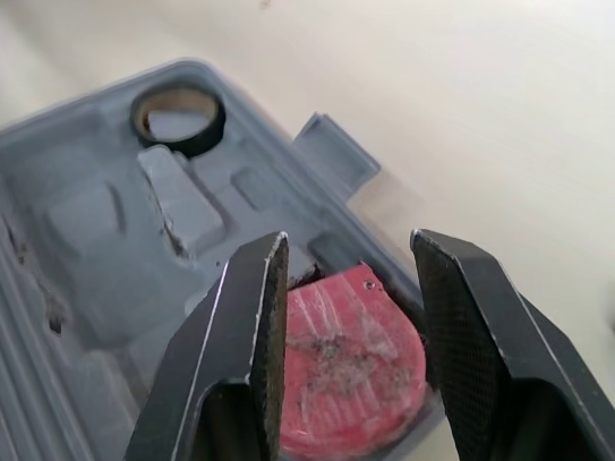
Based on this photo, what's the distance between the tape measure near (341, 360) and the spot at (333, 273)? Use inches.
roughly 1.4 inches
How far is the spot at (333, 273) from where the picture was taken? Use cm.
Somewhere near 17.5 centimeters.
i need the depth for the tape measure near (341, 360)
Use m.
About 0.151 meters.
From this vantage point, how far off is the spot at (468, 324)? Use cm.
6.7 centimeters from the camera.
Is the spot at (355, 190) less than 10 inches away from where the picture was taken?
Yes
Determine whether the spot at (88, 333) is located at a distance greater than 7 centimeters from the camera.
Yes
